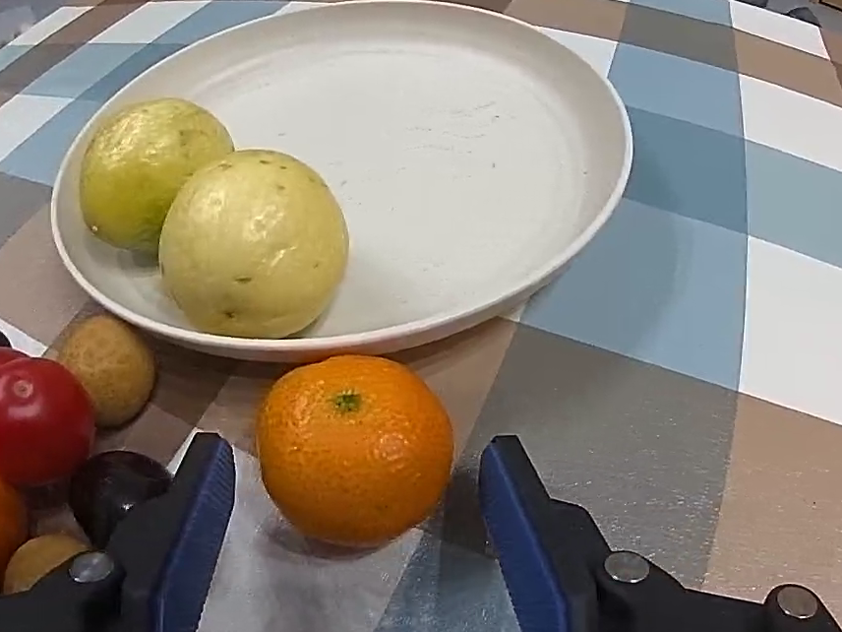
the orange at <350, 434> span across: 0.038 metres
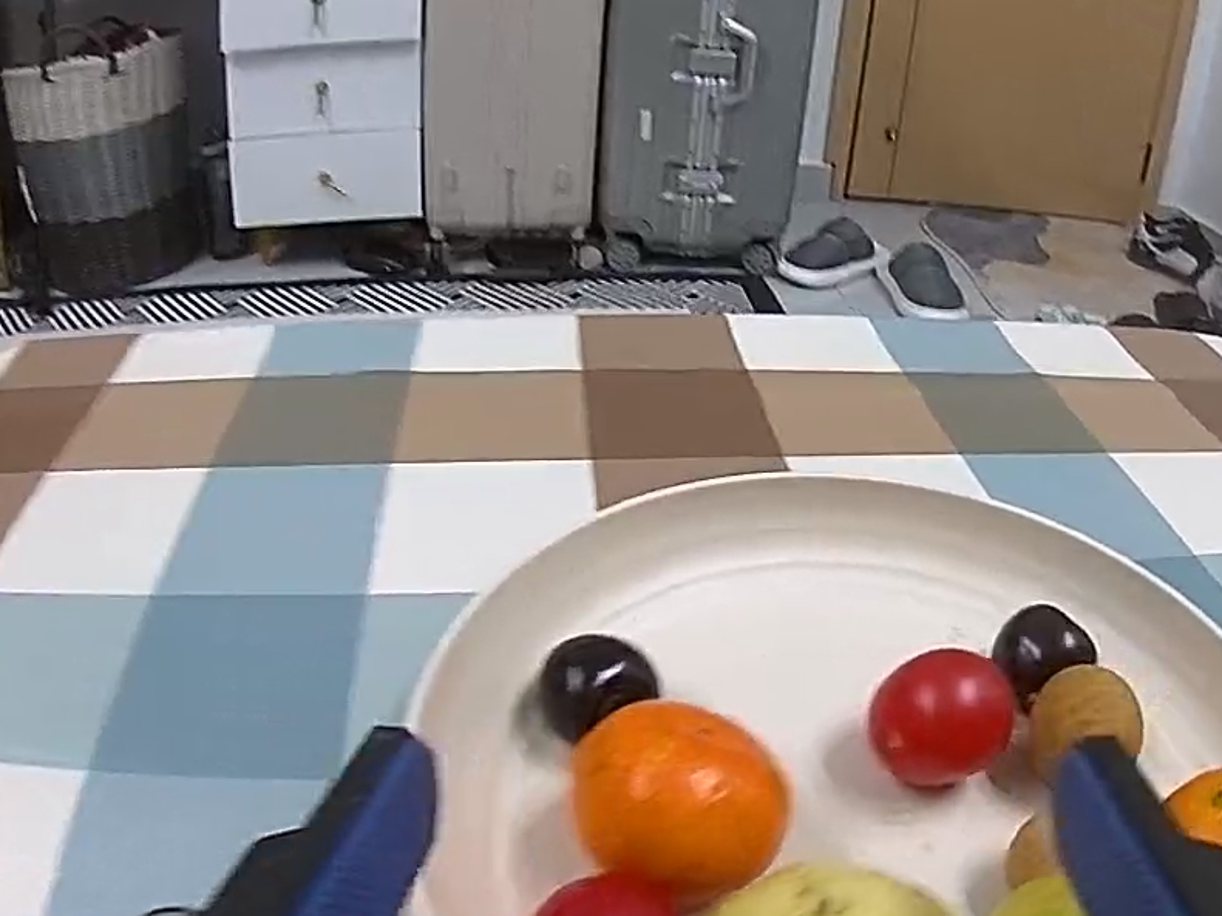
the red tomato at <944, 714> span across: 0.032 metres
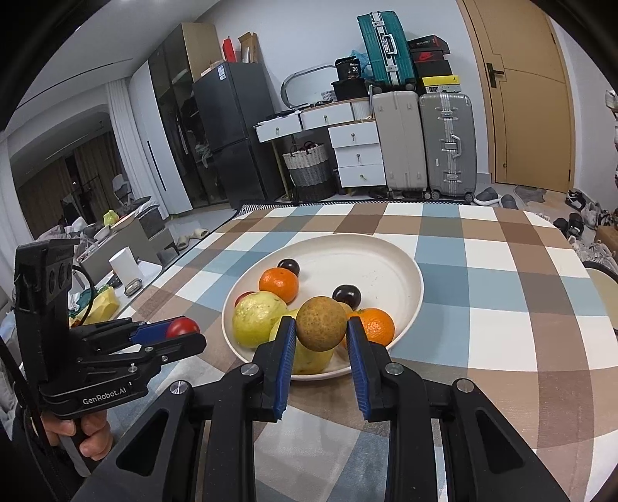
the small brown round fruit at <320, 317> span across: 0.025 metres
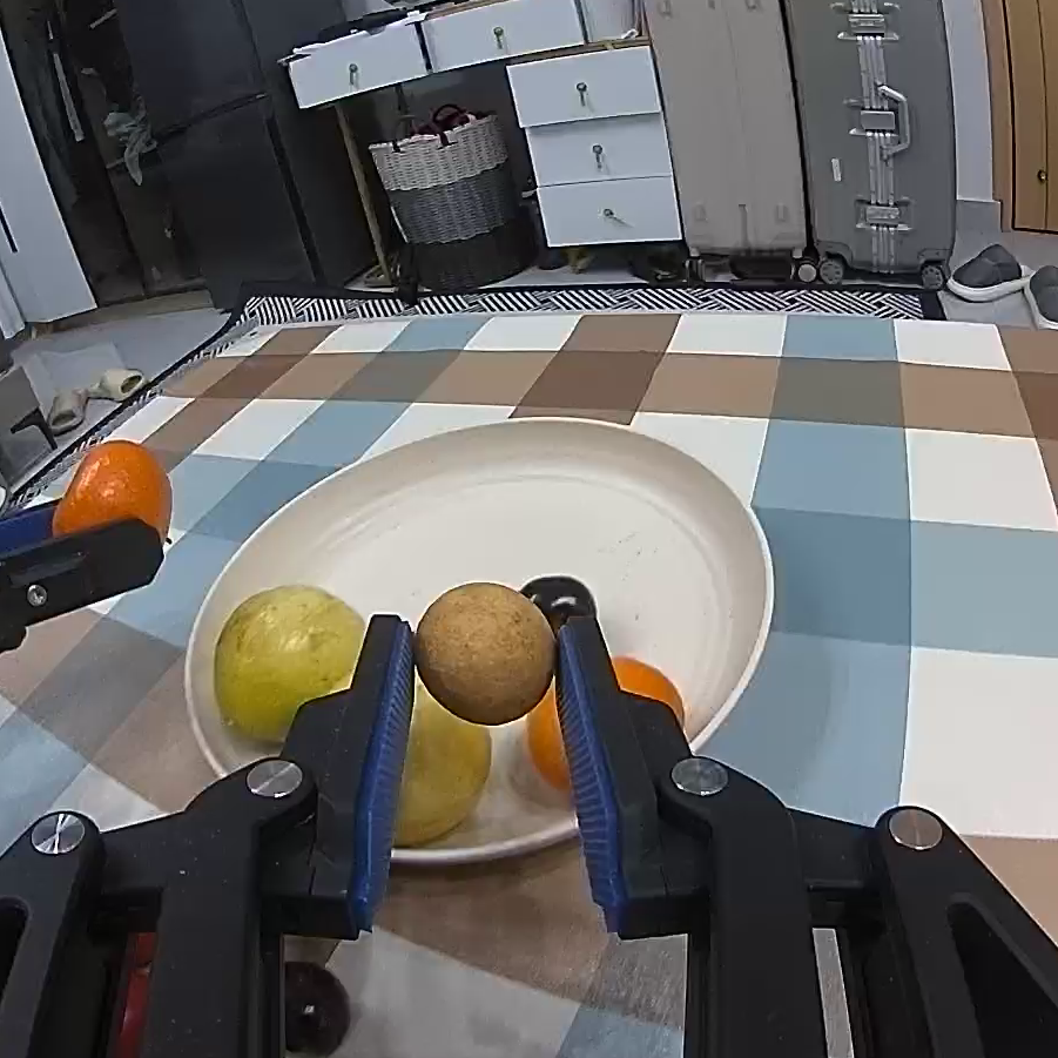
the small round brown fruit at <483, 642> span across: 0.024 metres
